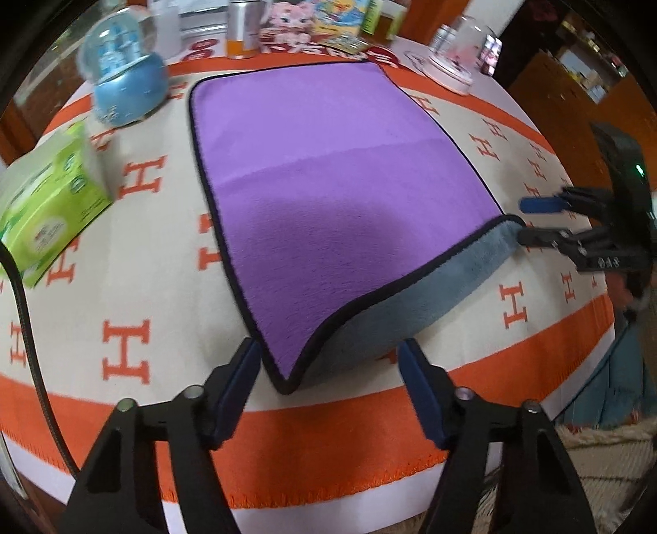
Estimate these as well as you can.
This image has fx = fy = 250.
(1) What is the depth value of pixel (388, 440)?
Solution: I'd say 15 cm.
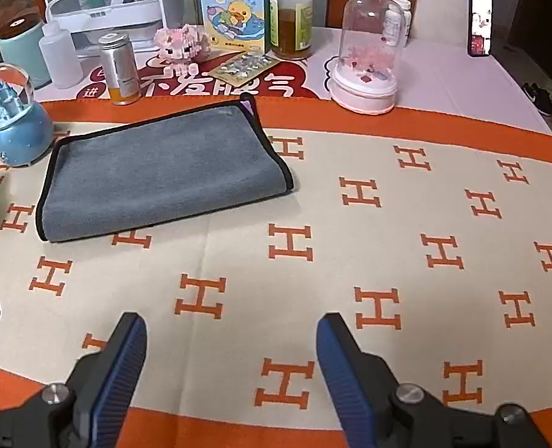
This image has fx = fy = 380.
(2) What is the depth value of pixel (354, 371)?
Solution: I'd say 10 cm.
